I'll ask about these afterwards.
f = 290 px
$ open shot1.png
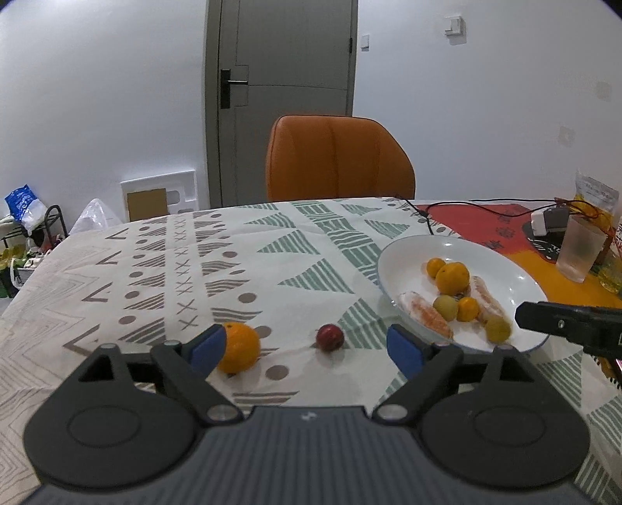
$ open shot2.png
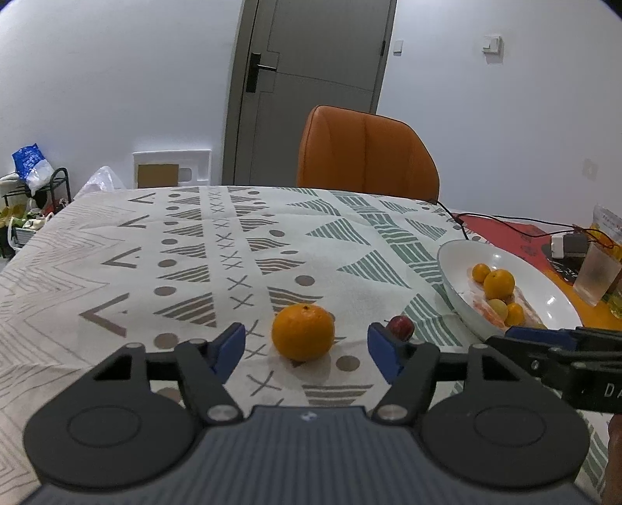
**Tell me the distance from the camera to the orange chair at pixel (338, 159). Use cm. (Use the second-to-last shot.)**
Close to 80.3 cm.

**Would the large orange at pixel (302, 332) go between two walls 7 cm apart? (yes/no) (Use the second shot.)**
Yes.

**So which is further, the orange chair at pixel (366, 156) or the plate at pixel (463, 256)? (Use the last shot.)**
I'd go with the orange chair.

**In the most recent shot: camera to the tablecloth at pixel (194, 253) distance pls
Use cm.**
Roughly 27.4 cm from the viewpoint.

